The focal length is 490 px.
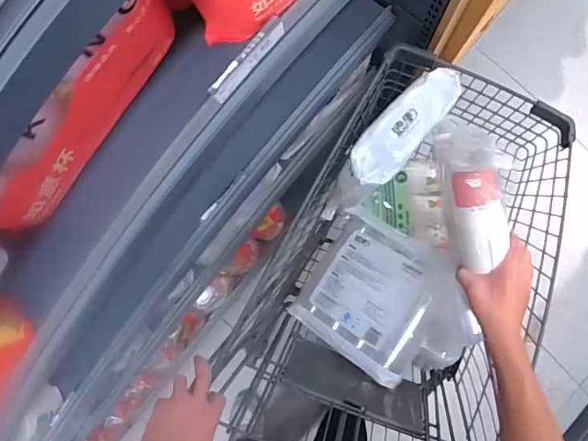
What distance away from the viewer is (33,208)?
456 millimetres

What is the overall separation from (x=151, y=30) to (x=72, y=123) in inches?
4.70

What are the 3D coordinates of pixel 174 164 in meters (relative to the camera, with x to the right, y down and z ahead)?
(-0.123, -0.060, 0.498)

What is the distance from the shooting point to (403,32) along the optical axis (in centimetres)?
87.7

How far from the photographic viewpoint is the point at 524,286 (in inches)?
24.53

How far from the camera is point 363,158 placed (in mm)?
769

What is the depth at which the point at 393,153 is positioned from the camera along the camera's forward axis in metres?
0.772

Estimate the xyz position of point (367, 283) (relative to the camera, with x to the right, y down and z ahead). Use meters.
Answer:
(0.134, 0.112, 0.881)

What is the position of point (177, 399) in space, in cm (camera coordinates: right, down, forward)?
(-15.3, 23.3, 60.4)

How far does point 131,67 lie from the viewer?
1.518 ft

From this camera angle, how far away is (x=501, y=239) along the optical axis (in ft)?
2.094

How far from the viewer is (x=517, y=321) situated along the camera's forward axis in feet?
1.976

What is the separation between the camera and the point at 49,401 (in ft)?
2.436

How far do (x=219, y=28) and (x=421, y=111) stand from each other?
1.396 ft
